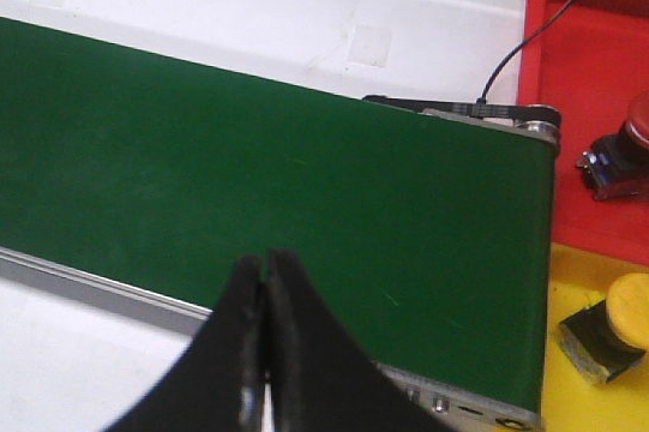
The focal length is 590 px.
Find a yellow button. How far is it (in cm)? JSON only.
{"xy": [629, 291], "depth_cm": 29.0}
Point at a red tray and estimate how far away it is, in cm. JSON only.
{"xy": [586, 67], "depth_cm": 44.9}
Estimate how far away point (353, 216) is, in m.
0.322
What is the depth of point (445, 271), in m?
0.303
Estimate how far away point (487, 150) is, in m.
0.338
